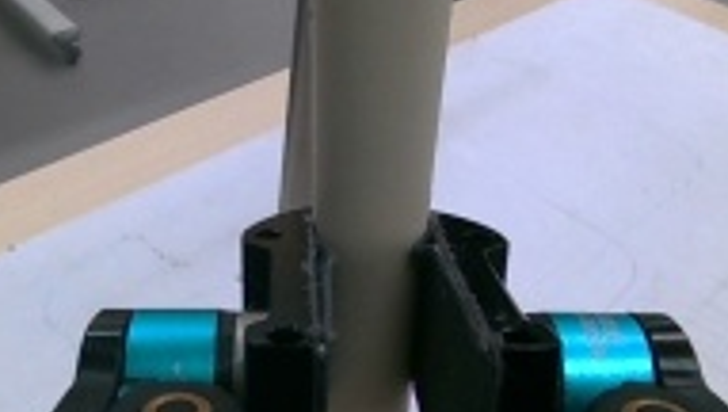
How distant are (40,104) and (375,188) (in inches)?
66.38

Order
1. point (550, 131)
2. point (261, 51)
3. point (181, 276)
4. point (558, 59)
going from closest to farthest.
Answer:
point (181, 276)
point (550, 131)
point (558, 59)
point (261, 51)

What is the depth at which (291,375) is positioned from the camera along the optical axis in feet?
0.247

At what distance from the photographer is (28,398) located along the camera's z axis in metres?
0.348

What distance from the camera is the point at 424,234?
0.329 feet

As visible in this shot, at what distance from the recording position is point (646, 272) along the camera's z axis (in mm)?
473

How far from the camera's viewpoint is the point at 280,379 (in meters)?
0.075

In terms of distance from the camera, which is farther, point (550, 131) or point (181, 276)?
point (550, 131)

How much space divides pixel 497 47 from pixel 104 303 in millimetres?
386

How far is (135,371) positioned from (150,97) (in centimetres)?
169.4

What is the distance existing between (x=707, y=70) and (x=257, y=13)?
1513 millimetres

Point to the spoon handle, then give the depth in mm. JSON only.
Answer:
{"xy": [375, 131], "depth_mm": 91}

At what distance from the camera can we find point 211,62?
183.8cm

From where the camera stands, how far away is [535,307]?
43.8 cm

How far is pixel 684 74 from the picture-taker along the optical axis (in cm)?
66.3

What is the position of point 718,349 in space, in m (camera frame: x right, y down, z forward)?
(0.177, 0.073, 0.431)

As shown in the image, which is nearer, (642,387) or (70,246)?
(642,387)

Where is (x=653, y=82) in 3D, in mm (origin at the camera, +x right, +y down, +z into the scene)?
(216, -93, 650)
